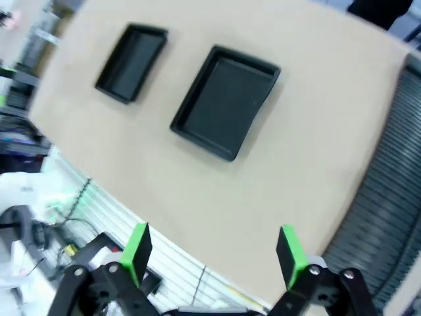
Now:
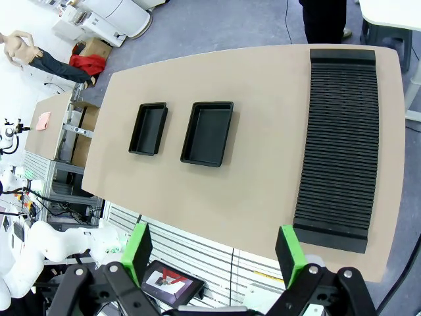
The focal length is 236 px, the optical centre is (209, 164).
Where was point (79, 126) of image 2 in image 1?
[53, 33]
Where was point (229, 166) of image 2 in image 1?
[244, 160]
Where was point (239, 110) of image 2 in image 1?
[283, 82]
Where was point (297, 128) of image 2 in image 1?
[359, 146]
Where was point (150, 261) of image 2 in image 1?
[99, 231]
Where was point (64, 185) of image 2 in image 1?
[22, 96]
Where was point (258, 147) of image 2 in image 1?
[298, 150]
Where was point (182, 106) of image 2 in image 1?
[192, 42]
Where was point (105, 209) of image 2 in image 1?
[54, 148]
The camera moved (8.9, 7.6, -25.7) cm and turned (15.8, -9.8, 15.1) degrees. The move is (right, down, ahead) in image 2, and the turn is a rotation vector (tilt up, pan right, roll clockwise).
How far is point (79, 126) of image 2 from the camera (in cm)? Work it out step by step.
Same point in image 1: (53, 33)
Lens distortion: too large to triangulate
Estimated depth ≈ 211.9 cm
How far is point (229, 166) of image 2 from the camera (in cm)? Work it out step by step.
Same point in image 1: (244, 160)
Lens distortion: small
Without the rotation = (244, 160) rotated by (-15.8, 9.8, -15.1) degrees = (295, 212)
Disparity in x = 295 − 229 = 66 px
Pixels from centre = 295 − 209 = 86 px
Depth = (focal length × move right − pixels from centre × move ahead) ÷ disparity = (236 × 8.9 − 86 × (-25.7)) ÷ 66 = (2100.4 − (-2210.2)) ÷ 66 = 4310.6 ÷ 66 = 65.3 cm
